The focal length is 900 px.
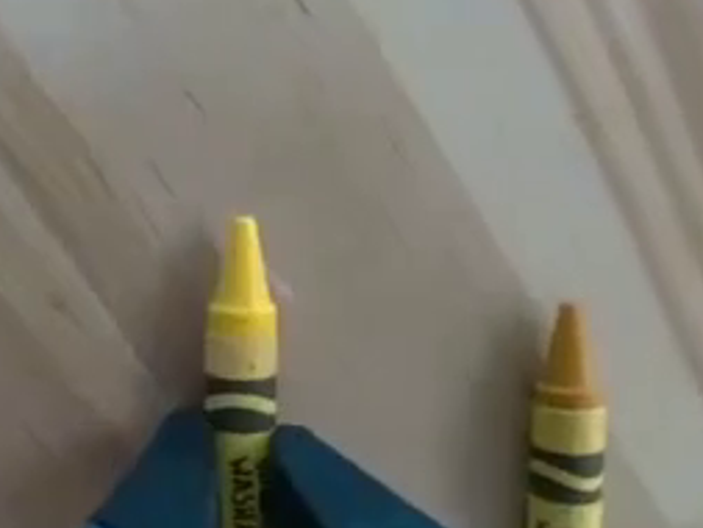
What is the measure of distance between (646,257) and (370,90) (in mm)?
39

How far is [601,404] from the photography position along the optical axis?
0.371ft

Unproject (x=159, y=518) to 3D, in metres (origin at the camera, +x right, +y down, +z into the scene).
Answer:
(-0.016, 0.022, 0.074)

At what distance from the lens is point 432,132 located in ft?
0.36

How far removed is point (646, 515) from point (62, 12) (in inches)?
3.75

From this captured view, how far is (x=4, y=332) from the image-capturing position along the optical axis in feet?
0.33

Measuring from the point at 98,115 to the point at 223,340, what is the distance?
29 mm

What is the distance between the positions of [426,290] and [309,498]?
0.04m

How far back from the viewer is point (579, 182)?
11.4 cm

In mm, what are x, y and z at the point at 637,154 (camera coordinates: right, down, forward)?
(33, -13, 115)

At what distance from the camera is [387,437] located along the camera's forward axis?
0.11 metres

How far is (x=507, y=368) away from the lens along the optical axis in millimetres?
116

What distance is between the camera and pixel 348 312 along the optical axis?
0.362 ft

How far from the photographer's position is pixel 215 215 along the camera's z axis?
4.14 inches

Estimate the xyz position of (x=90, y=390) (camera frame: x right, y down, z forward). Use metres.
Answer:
(-0.031, 0.015, 0.105)

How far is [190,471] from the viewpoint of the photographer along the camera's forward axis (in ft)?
0.28

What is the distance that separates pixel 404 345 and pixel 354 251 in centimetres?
1.3

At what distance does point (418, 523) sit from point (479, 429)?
3.8 cm
